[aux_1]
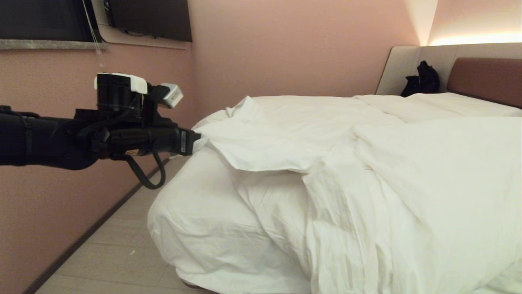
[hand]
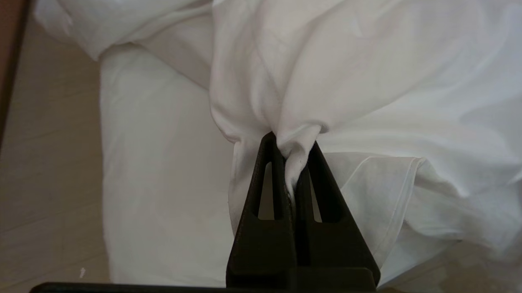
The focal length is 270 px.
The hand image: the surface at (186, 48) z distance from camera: 43 centimeters
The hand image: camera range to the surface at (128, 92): 47 centimeters
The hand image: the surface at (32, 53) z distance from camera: 154 centimeters
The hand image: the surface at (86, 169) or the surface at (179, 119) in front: The surface at (179, 119)
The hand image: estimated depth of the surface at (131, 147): 41 centimeters
